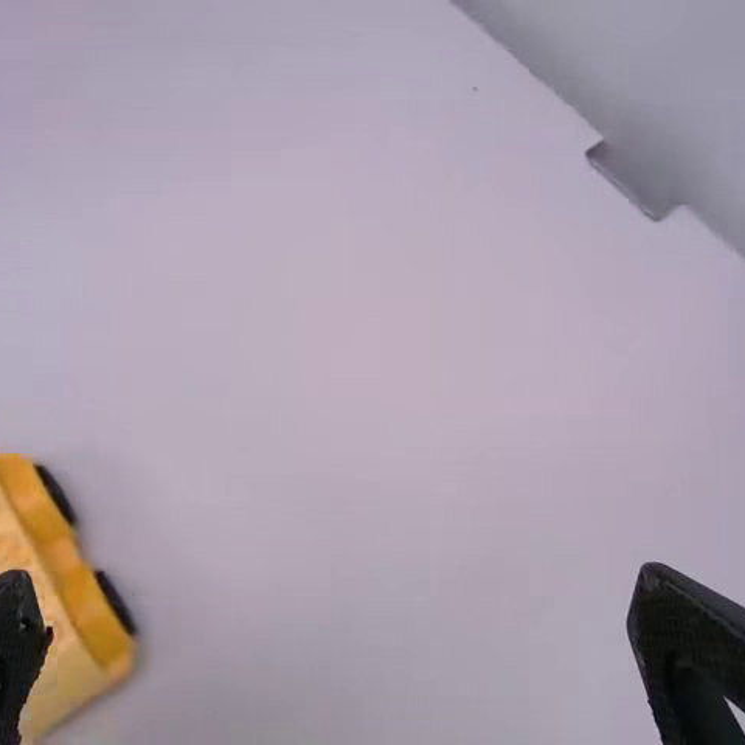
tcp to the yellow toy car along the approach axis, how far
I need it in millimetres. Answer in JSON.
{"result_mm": 90}
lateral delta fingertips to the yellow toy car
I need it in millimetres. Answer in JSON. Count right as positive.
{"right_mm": -111}
